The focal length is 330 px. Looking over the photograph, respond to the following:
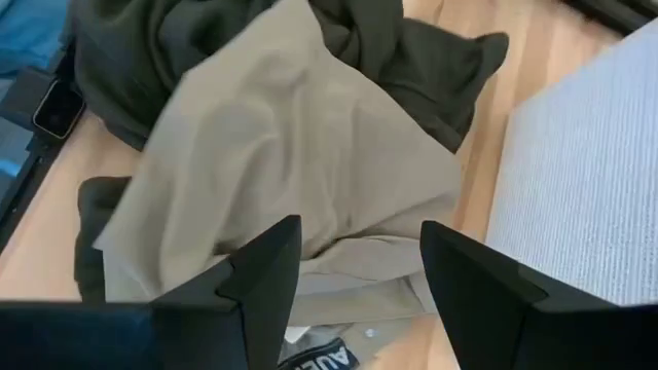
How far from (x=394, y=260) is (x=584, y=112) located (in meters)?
0.245

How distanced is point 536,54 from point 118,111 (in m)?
0.534

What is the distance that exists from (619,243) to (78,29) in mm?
460

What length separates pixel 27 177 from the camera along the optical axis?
29.2cm

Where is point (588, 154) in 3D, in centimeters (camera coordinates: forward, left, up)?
(29.8, -23.7, 2.7)

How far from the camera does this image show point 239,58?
0.585 ft

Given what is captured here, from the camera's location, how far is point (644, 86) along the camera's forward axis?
270mm

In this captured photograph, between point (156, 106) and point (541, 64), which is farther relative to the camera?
point (541, 64)

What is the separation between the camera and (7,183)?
288 millimetres

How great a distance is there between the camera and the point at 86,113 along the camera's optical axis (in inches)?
12.30

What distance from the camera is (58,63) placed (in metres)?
0.275

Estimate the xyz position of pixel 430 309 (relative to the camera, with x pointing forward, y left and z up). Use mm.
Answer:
(335, -104, -127)

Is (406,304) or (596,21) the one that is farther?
(596,21)

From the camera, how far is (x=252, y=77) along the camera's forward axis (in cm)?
18.1

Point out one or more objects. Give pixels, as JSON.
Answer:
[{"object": "beige garment", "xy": [278, 176]}]

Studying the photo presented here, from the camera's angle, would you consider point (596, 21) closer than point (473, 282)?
No

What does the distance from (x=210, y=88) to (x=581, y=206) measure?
31.4 cm

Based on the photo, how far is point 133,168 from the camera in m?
0.314
